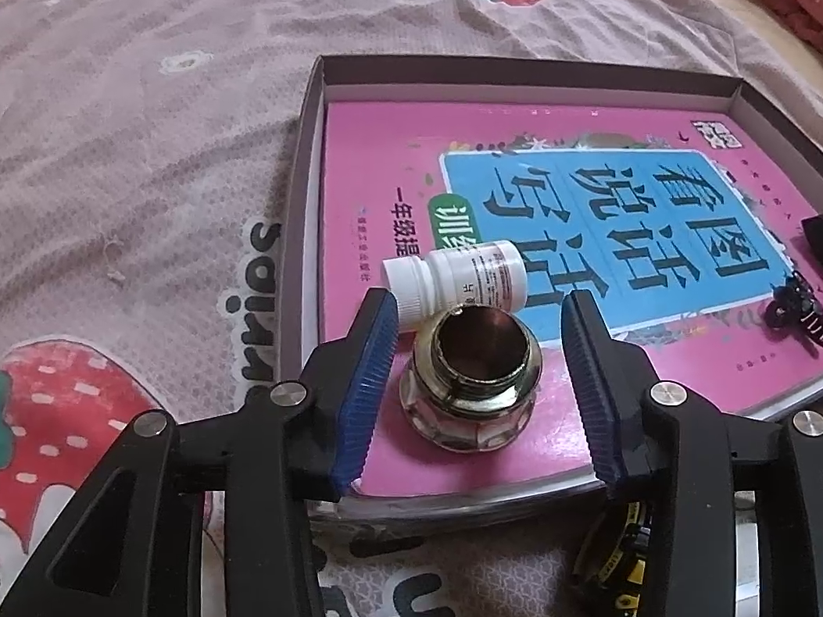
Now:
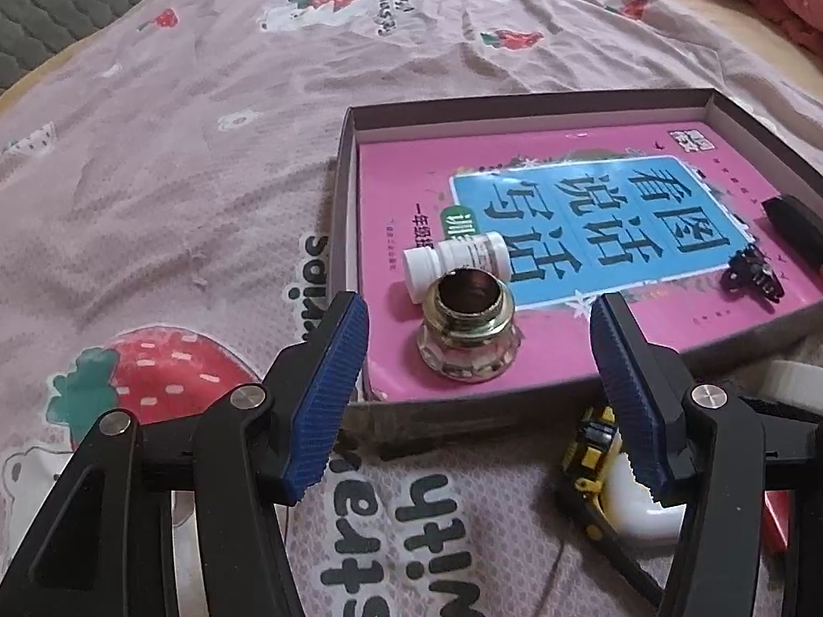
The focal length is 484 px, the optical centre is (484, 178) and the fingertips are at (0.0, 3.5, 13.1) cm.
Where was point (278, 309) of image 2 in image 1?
[211, 325]
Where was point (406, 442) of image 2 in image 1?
[387, 540]
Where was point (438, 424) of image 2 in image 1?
[430, 520]
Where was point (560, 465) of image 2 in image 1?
[593, 570]
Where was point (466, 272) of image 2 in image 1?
[477, 311]
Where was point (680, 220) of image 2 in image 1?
[715, 234]
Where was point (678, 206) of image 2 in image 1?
[711, 215]
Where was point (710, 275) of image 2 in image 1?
[751, 307]
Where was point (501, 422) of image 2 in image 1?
[509, 516]
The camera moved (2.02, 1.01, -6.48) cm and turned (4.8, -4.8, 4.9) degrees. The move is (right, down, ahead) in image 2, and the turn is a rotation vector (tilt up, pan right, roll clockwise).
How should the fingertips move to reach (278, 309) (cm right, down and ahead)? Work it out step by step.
Same point in image 1: (211, 325)
Lens distortion: too large to triangulate
Estimated depth ≈ 21.8 cm
Right of the camera ≈ -10.2 cm
Down from the camera ≈ 6.5 cm
From the fingertips = (right, down, depth) - fingertips = (-10.2, 6.5, 21.8) - (0.0, 3.5, 13.1) = (-10.2, 3.0, 8.7) cm
Between the fingers? no
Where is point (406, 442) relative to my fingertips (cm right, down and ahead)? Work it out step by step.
Same point in image 1: (387, 540)
Lens distortion: too large to triangulate
Estimated depth ≈ 16.3 cm
Right of the camera ≈ -2.9 cm
Down from the camera ≈ 10.1 cm
From the fingertips = (right, down, depth) - fingertips = (-2.9, 10.1, 16.3) - (0.0, 3.5, 13.1) = (-2.9, 6.6, 3.2) cm
Between the fingers? no
